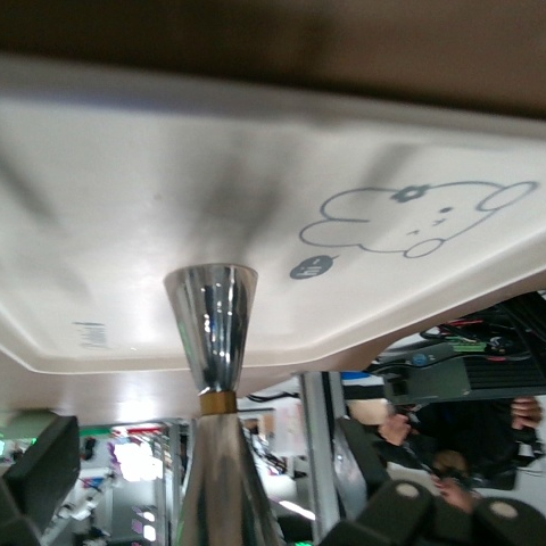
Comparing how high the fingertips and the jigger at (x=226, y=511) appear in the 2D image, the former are higher.
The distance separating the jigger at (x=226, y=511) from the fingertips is 1 inch.
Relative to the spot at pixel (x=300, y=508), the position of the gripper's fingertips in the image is higher.
